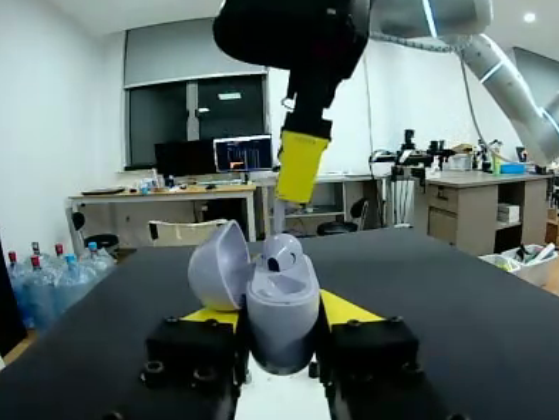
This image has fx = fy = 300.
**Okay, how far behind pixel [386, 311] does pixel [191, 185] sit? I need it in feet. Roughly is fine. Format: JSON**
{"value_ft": 7}

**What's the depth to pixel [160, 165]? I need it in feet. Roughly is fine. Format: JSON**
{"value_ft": 9}

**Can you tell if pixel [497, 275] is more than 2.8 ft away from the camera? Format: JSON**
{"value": false}

